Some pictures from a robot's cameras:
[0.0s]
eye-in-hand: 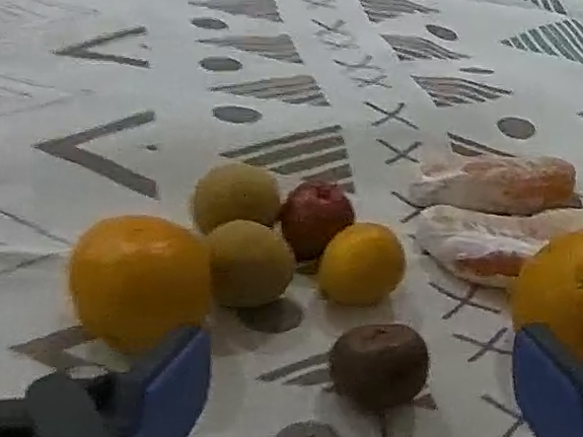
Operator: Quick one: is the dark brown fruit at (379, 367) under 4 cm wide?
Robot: yes
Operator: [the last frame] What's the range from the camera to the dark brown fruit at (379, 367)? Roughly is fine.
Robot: 19 cm
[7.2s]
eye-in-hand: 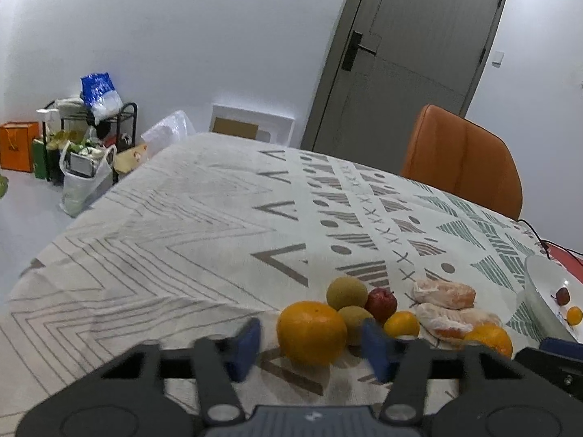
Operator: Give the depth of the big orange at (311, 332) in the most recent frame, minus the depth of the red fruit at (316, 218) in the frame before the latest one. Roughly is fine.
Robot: -8 cm
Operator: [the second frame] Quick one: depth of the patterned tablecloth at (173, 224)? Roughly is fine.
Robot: 22 cm
